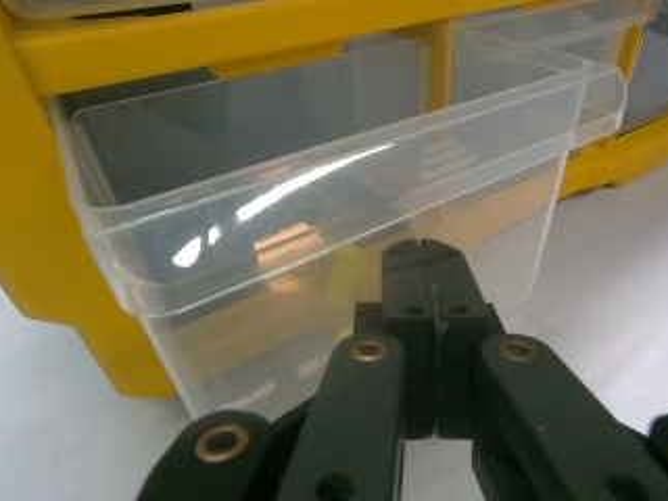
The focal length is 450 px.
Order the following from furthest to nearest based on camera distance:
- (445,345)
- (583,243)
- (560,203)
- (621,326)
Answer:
(560,203)
(583,243)
(621,326)
(445,345)

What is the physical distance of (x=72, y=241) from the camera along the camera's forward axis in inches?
4.51

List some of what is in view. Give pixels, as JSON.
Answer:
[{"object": "clear drawer", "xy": [349, 209]}]

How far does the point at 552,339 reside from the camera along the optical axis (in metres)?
0.170

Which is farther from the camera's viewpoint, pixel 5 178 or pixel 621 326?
pixel 621 326

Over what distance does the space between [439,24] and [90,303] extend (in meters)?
0.134

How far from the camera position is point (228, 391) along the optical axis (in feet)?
0.327

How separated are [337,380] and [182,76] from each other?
9.5 centimetres

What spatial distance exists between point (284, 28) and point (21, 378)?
0.528 ft

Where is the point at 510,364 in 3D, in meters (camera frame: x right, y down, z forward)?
(0.027, 0.017, 0.067)

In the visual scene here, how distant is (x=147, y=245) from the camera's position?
6.4cm

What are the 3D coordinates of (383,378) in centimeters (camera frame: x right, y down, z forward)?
(0.7, 1.9, 6.5)

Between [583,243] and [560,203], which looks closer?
[583,243]

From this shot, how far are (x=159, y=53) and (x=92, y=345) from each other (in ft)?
0.267

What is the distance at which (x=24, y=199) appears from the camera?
4.13 inches

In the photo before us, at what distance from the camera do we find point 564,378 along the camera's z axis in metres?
0.062

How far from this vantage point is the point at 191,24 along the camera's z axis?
0.110 meters

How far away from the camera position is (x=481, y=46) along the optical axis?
14.9 cm
